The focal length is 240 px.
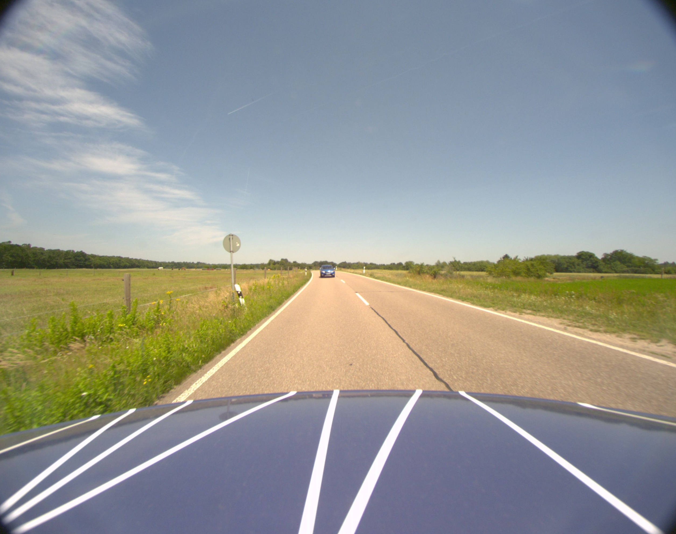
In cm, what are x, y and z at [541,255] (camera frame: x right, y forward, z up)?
(3488, 4218, 195)

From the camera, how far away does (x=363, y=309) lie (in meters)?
9.12

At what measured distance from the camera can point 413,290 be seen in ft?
47.1

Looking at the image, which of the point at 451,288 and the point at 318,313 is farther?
the point at 451,288

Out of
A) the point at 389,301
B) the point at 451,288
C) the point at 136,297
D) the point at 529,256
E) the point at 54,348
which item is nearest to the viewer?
the point at 54,348

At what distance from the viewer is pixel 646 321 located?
19.6 feet

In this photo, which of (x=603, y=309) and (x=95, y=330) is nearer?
(x=95, y=330)

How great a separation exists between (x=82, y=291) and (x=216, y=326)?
18012mm

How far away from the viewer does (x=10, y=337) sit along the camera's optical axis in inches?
232

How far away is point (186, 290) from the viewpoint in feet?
56.2

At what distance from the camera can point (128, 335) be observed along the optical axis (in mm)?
5099

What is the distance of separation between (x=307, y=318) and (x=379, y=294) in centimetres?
619

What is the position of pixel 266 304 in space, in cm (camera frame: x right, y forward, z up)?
(-270, 910, -142)

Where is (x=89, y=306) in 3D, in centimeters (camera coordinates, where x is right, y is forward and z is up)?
(-1082, 1054, -171)

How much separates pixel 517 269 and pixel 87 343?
150 feet

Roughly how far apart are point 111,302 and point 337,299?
1106 cm

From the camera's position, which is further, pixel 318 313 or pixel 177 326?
pixel 318 313

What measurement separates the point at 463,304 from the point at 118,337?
32.4 feet

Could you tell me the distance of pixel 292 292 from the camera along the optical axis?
1393 cm

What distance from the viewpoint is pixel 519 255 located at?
39853 mm

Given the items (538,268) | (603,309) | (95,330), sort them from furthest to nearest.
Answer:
(538,268) → (603,309) → (95,330)

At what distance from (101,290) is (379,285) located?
2052 centimetres

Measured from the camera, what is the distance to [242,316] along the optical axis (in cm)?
747
